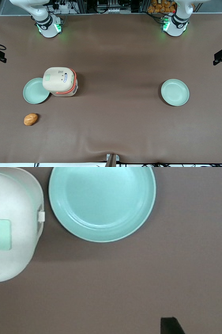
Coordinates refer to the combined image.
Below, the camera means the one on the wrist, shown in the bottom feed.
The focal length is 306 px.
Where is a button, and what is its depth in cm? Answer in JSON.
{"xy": [1, 234], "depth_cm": 41.5}
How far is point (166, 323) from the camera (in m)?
0.139
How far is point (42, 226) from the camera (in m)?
0.554
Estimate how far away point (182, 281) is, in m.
0.631
